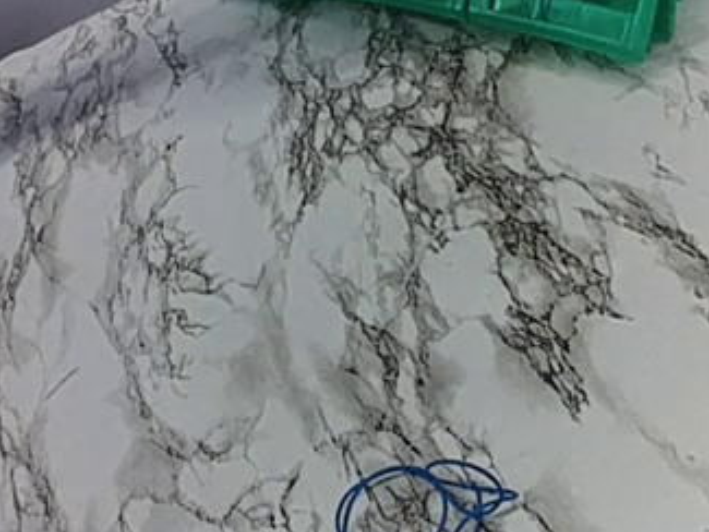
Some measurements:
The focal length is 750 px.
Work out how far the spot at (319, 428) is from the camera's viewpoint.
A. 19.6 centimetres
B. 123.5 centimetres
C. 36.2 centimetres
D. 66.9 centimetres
C.
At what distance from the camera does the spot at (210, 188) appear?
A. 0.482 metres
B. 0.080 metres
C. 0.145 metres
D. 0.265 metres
A.
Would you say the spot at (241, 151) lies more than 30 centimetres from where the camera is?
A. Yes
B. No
A.
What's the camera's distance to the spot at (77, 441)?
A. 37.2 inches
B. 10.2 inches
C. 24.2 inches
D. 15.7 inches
D.
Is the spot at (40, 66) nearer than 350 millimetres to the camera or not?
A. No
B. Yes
A.
